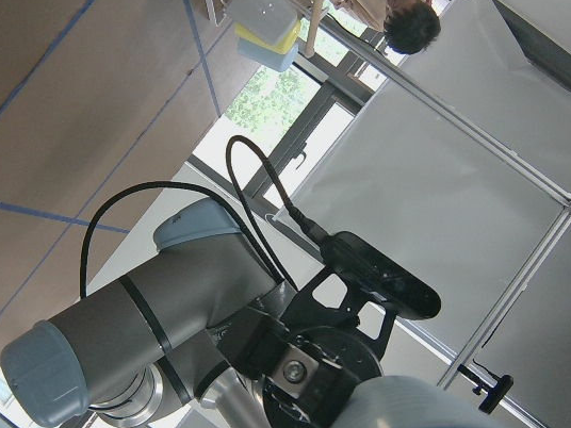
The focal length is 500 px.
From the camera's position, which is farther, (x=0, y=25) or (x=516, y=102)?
(x=516, y=102)

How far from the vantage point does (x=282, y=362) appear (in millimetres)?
221

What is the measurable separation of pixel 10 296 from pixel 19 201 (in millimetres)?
280

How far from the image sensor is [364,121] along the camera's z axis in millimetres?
2759

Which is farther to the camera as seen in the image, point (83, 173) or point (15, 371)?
point (83, 173)

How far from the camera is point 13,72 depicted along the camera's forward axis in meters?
0.512

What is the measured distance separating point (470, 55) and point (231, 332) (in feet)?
10.097

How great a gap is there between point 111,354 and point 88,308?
1.74 inches

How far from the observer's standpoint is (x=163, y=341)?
0.423 meters

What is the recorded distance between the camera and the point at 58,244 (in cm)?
92.2

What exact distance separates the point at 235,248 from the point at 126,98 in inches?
16.90

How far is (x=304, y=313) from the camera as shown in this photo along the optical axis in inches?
14.03

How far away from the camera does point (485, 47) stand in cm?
295.2

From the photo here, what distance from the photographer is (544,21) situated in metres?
2.799

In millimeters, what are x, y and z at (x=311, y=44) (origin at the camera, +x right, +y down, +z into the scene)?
(43, -283, 837)

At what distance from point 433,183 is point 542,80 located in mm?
959

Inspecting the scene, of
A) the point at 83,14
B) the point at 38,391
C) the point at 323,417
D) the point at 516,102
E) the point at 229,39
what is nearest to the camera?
the point at 323,417

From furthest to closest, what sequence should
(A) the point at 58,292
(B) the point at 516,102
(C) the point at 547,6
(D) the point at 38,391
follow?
(B) the point at 516,102, (C) the point at 547,6, (A) the point at 58,292, (D) the point at 38,391

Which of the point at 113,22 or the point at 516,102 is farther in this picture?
the point at 516,102

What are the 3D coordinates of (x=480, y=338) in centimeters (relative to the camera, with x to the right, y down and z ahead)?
(51.4, 32.7, 131.6)

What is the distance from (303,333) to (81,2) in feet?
1.436

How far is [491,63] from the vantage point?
2.954 metres

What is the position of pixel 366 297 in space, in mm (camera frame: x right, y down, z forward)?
(59, 60, 358)
